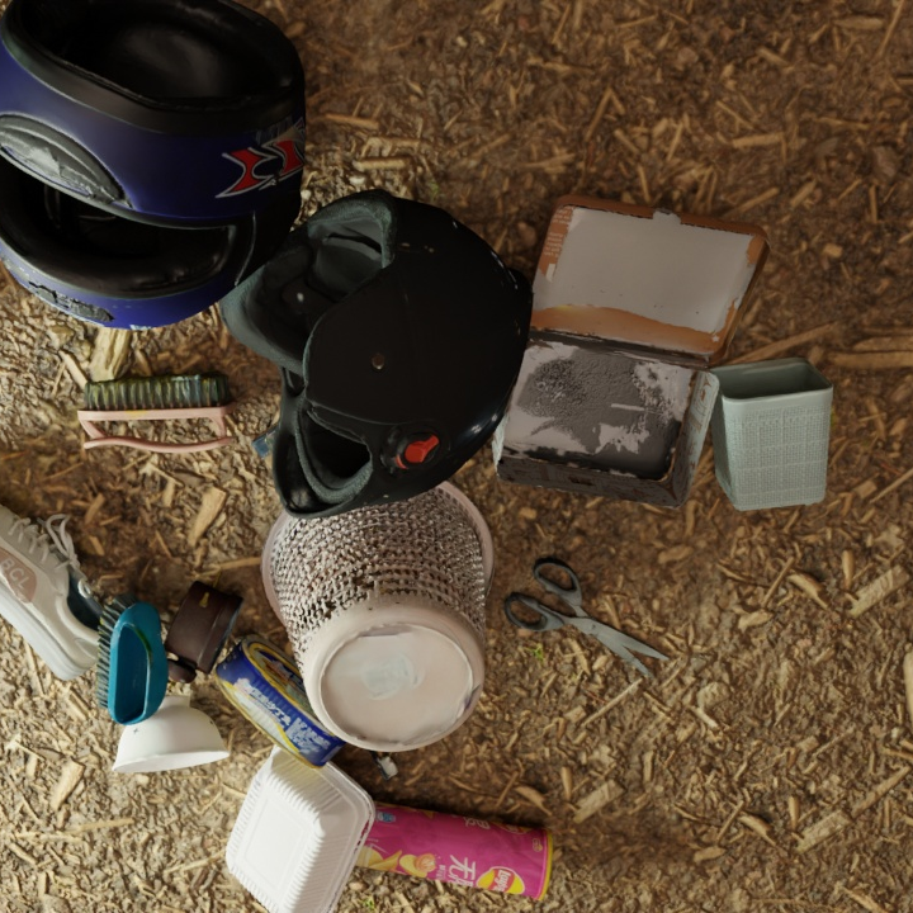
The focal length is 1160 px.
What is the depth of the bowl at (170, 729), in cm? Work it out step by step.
Edges: (112, 768), (226, 745)
Real span parallel to the image plane ≈ 11.9 cm
Span in the image = √((226 - 112)² + (768 - 745)²) = 116 px
Distance from the camera = focal length · real span / span in the image = 1160 · 11.9 / 116 = 119.0 cm
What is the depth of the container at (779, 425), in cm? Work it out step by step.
Edges: (772, 360), (771, 507)
Real span parallel to the image plane ≈ 13.1 cm
Span in the image = √((772 - 771)² + (507 - 360)²) = 147 px
Distance from the camera = focal length · real span / span in the image = 1160 · 13.1 / 147 = 103.4 cm
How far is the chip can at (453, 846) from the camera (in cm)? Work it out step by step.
Edges: (368, 832), (550, 866)
Real span parallel to the image plane ≈ 19.2 cm
Span in the image = √((550 - 368)² + (866 - 832)²) = 185 px
Distance from the camera = focal length · real span / span in the image = 1160 · 19.2 / 185 = 120.4 cm
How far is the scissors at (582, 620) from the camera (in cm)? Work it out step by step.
Edges: (532, 575), (652, 675)
Real span parallel to the image plane ≈ 15.5 cm
Span in the image = √((652 - 532)² + (675 - 575)²) = 156 px
Distance from the camera = focal length · real span / span in the image = 1160 · 15.5 / 156 = 115.3 cm
